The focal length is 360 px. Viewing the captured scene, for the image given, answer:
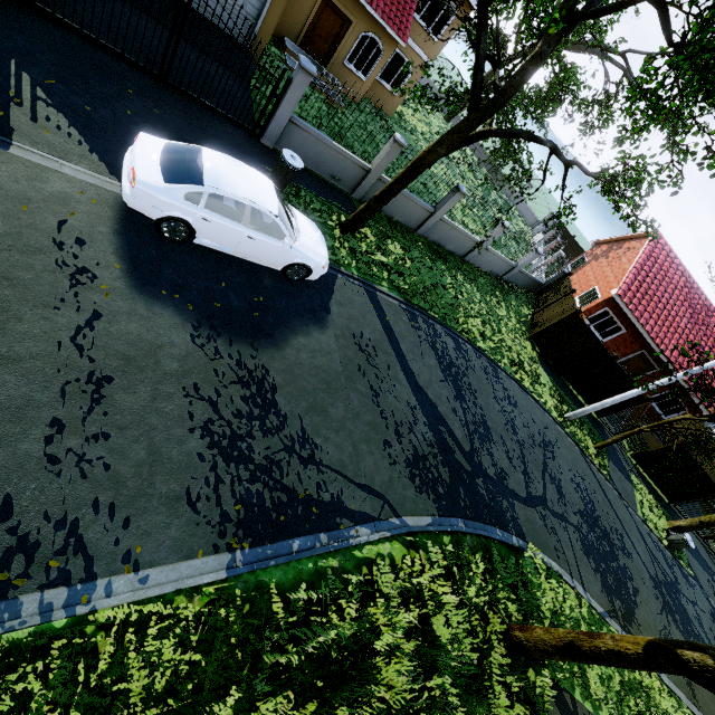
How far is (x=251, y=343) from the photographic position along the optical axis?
7.19m

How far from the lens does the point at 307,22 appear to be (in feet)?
49.4

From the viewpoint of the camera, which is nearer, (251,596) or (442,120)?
(251,596)

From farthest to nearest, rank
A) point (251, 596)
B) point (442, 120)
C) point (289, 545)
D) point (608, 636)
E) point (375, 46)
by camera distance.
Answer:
point (442, 120) → point (375, 46) → point (608, 636) → point (289, 545) → point (251, 596)

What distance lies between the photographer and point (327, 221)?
1130 centimetres

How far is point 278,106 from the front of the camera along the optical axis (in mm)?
10219

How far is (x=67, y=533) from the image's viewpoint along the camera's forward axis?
4180 mm

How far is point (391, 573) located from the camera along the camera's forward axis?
6.73 metres

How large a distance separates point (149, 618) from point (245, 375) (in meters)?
3.72

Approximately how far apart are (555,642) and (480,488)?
11.7 ft

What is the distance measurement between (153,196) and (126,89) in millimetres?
4226

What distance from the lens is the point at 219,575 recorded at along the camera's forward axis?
4.95 meters

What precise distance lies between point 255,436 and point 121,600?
2725 millimetres

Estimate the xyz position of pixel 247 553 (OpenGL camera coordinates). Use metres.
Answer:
(-1.64, -2.92, -5.32)

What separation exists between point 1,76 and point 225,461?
795 centimetres

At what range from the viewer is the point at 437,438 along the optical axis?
31.6 feet

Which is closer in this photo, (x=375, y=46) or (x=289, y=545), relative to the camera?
(x=289, y=545)

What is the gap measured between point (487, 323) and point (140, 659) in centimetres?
1534

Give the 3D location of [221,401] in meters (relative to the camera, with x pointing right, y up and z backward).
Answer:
(-2.35, -0.76, -6.18)

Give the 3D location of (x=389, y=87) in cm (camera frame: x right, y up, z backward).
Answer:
(177, 1499, -1986)

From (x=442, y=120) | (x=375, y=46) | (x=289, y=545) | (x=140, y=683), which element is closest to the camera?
(x=140, y=683)

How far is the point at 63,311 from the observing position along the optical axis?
527cm

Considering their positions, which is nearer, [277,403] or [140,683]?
[140,683]
